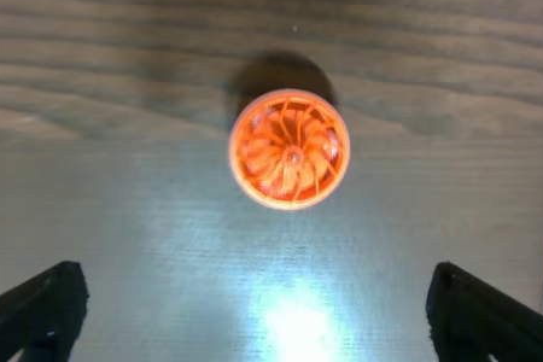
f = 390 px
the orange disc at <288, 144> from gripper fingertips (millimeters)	79
